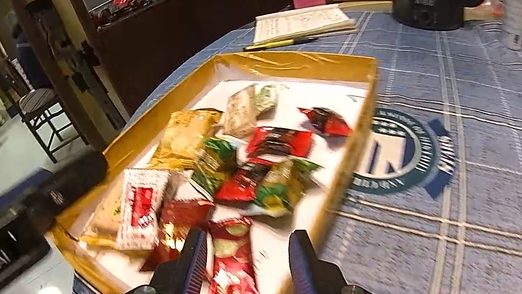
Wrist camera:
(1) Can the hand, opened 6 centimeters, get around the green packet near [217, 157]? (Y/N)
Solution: Y.
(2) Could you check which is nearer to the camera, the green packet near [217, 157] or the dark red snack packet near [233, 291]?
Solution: dark red snack packet
